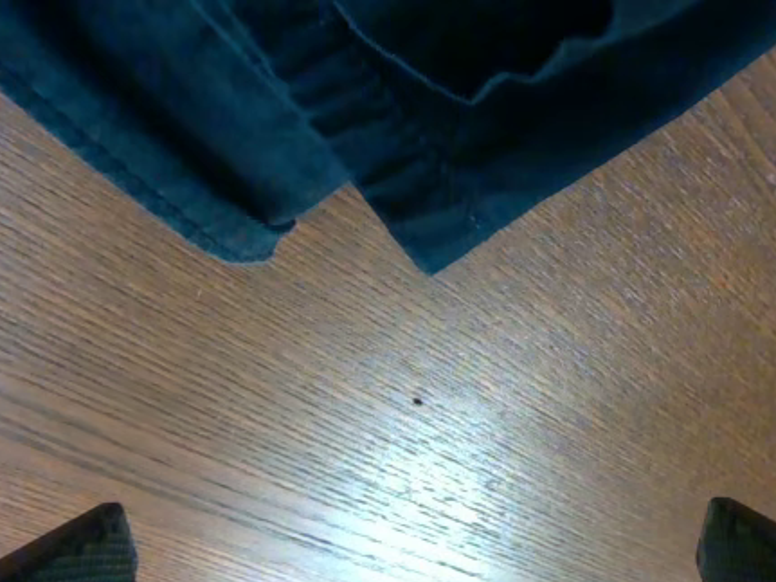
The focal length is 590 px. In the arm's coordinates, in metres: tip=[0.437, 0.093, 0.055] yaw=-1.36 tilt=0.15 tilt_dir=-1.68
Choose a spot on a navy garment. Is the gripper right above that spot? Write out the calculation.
Navy garment: pixel (236, 105)
Spot straight below the gripper: (382, 337)
Gap right in the image ~ -0.024 m
Gap up in the image ~ 0.061 m
Image right, in the arm's axes = (cos(yaw), sin(yaw)) = (cos(-1.36), sin(-1.36)) = (0.209, -0.978)
Image up, in the arm's axes = (-sin(yaw), cos(yaw)) = (0.978, 0.209)
Move = gap right * image right + gap up * image up = -0.024 * (0.209, -0.978) + 0.061 * (0.978, 0.209) = (0.055, 0.036) m
New position = tip + move = (0.437, 0.093) + (0.055, 0.036) = (0.492, 0.129) m
Length of the move = sqrt(0.055**2 + 0.036**2) = 0.066 m
Lined up (within 0.02 m)? 0.066 >= 0.02, so no
